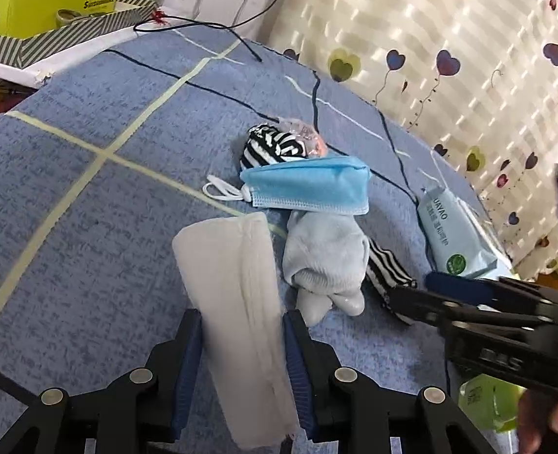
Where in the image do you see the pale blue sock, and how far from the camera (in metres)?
(327, 263), 0.170 metres

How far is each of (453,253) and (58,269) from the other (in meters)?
0.352

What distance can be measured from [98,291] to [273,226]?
0.417ft

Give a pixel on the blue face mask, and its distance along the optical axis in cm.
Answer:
[310, 188], 18.7 cm

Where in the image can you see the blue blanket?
(46, 232)

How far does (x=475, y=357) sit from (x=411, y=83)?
27.10 inches

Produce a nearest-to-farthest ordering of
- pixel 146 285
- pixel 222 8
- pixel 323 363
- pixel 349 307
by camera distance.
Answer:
1. pixel 323 363
2. pixel 146 285
3. pixel 349 307
4. pixel 222 8

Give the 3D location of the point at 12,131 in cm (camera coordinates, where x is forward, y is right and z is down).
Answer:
(14.7, -19.1, -7.5)

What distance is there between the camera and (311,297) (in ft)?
0.563

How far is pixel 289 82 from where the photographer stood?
0.431 metres

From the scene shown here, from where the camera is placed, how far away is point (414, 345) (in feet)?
0.713

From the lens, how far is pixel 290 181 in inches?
7.49

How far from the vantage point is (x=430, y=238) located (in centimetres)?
32.8

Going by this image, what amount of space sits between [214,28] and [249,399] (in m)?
0.603

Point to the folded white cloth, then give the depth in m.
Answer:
[237,305], 0.114 m

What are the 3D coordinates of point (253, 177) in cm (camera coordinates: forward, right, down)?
(19.9, -1.6, -3.3)

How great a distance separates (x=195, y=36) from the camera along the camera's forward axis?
40.4 centimetres

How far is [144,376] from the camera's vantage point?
0.070 m

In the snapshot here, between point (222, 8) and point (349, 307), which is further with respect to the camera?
point (222, 8)

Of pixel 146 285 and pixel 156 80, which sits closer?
pixel 146 285

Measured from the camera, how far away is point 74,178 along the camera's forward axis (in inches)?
6.17
